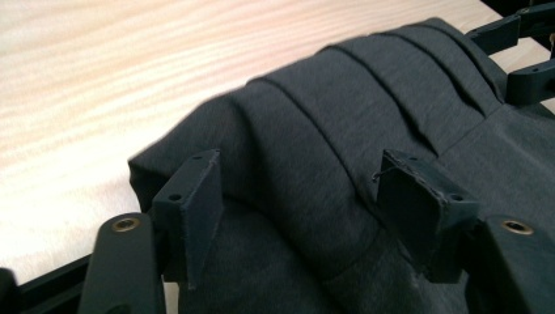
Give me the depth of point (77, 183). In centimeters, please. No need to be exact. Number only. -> 12
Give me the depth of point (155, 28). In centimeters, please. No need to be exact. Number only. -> 18
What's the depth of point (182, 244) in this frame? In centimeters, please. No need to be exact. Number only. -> 7
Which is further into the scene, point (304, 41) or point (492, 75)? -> point (304, 41)
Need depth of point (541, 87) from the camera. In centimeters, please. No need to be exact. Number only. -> 17
